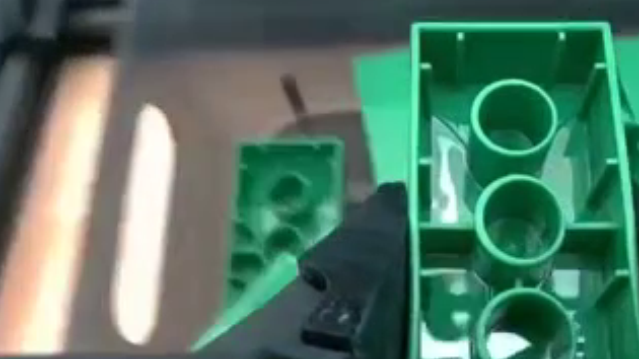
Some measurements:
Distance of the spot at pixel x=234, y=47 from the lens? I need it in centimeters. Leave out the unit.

22.3

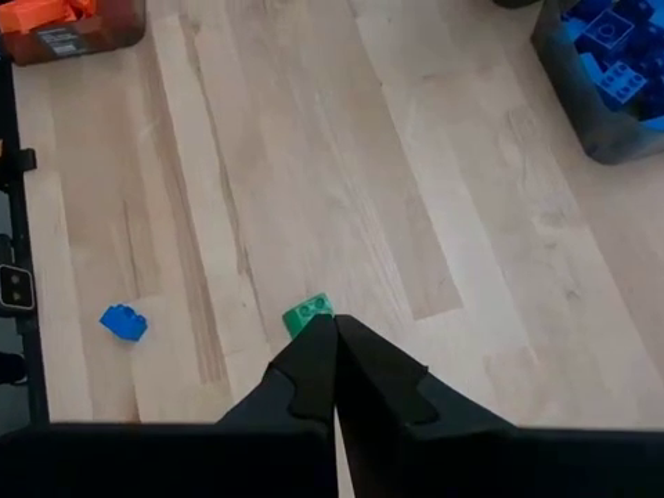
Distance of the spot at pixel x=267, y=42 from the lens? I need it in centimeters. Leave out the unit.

52.3

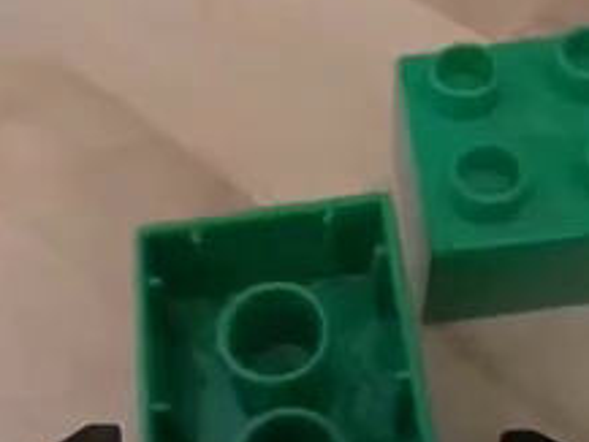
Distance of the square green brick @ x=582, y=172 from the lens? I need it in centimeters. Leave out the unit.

10.9

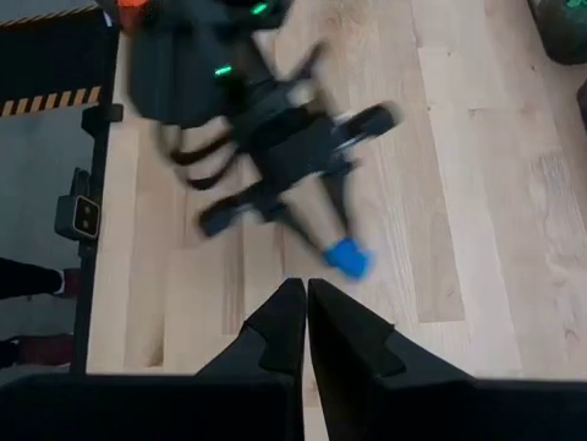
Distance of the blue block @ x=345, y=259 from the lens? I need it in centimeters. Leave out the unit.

33.1

